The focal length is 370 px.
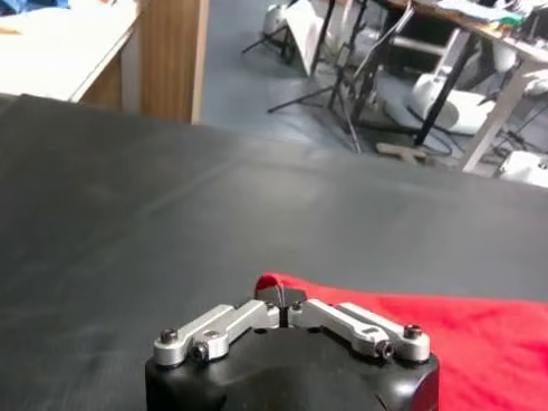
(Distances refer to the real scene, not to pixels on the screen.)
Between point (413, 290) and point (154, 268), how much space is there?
0.189m

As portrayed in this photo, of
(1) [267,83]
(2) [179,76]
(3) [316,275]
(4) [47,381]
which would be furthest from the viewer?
(1) [267,83]

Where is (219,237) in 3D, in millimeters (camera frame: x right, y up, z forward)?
(-41, -24, 272)

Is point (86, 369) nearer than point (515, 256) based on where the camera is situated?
Yes

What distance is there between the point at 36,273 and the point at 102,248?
0.040 meters

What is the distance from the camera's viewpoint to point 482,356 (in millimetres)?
245

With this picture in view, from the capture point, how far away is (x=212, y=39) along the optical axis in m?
3.080

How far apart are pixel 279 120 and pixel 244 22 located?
2.005 m

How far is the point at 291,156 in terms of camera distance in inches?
14.97

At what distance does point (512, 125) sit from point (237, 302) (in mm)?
3494

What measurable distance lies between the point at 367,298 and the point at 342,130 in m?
2.120

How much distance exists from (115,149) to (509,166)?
6.908 ft

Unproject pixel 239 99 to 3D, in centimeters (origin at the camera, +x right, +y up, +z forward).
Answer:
(-22.1, 66.5, 231.2)

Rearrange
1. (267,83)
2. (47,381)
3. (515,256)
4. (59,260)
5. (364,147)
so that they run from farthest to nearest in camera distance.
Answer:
(267,83), (364,147), (515,256), (59,260), (47,381)

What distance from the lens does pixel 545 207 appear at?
42.6cm

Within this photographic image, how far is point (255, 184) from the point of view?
1.084 feet

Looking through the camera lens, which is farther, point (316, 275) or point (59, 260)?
point (316, 275)

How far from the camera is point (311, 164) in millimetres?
379

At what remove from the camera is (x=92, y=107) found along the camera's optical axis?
0.363 metres

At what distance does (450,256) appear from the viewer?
0.320 meters

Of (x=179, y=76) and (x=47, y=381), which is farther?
(x=179, y=76)

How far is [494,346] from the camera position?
0.834 ft

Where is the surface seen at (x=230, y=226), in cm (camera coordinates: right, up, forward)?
(-3.4, -1.6, 28.3)
